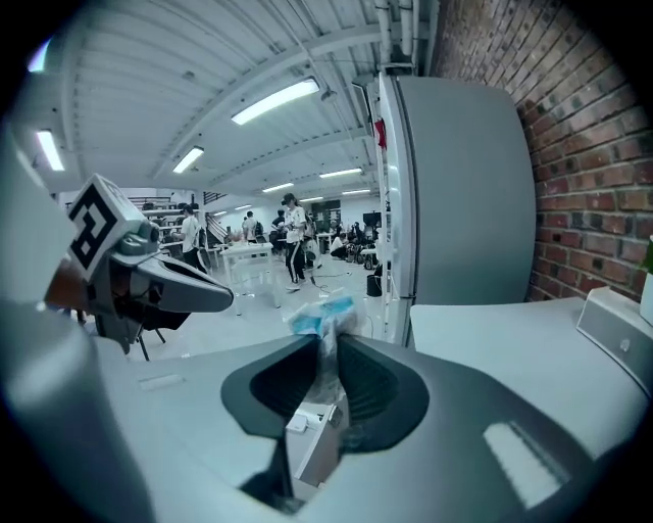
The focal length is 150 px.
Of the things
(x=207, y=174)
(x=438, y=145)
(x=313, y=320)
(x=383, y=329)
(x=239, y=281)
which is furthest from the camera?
(x=207, y=174)

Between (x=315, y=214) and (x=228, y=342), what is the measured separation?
377.6cm

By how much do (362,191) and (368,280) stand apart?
3040mm

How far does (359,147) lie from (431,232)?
3751 millimetres

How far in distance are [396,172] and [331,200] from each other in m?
3.938

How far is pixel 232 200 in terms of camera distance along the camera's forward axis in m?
3.714

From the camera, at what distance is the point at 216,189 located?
3.649m

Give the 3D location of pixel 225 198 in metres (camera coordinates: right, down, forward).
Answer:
(-2.880, -1.696, 3.680)

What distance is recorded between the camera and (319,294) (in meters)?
2.191

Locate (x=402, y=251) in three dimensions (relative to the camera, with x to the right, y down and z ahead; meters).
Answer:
(0.235, -0.024, 0.466)

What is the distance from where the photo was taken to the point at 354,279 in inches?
107.31

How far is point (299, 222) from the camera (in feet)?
7.891

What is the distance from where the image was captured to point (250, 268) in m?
1.761

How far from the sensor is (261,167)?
337.7 cm

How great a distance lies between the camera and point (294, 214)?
2.417 meters

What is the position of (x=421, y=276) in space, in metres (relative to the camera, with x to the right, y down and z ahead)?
(0.304, 0.056, 0.460)

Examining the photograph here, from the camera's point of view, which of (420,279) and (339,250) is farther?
(339,250)

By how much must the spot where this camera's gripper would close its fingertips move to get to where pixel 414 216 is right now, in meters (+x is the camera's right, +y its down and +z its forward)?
(0.271, -0.186, 0.324)

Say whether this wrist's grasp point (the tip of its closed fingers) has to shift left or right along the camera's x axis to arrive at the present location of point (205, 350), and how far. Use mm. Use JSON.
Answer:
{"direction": "left", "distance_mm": 1094}

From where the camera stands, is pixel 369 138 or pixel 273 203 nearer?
pixel 369 138

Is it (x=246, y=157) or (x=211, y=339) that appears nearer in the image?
(x=211, y=339)

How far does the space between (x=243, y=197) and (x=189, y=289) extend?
14.883 ft

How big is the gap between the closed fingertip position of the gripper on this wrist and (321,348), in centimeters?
1.2

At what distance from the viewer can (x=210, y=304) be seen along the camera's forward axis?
0.428ft

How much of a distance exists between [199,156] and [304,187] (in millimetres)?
2718

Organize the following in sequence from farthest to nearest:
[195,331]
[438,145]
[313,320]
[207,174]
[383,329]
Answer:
[207,174] > [195,331] > [383,329] > [438,145] > [313,320]

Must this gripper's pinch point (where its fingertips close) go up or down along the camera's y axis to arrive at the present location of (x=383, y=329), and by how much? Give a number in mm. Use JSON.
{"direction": "down", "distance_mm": 489}
